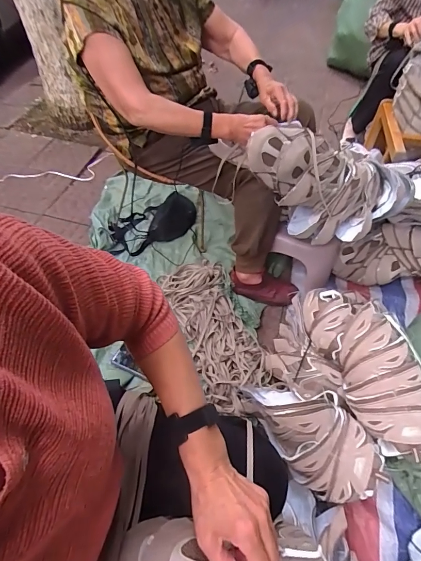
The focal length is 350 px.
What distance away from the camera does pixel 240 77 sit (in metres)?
2.13

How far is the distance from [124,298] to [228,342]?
2.107 feet

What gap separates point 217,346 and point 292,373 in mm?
216

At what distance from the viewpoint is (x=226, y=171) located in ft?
3.10

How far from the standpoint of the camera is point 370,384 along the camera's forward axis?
73.3cm

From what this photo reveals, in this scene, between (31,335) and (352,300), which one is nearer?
(31,335)

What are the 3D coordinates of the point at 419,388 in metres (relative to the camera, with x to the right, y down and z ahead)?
(0.428, 0.220, 0.706)

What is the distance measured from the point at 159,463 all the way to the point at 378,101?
158.0 centimetres

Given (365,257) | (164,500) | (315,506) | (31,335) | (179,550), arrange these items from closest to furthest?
(31,335), (179,550), (164,500), (315,506), (365,257)

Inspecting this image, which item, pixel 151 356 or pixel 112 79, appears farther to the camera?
pixel 112 79

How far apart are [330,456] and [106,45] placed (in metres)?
0.98

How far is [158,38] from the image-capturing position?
2.734ft

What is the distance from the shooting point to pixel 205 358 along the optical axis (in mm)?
959

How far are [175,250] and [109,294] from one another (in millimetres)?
880

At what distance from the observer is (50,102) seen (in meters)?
1.44

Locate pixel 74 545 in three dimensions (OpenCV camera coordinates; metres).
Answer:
(-0.108, 0.209, 0.272)

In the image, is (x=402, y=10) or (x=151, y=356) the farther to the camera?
(x=402, y=10)

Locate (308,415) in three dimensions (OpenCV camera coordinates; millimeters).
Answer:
(206, 284, 722)

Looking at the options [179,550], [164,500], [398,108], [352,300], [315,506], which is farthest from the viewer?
[398,108]

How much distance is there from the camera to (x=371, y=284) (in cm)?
117.3

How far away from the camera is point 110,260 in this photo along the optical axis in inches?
14.52

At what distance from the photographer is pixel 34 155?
4.603 feet

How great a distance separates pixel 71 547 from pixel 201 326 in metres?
0.74
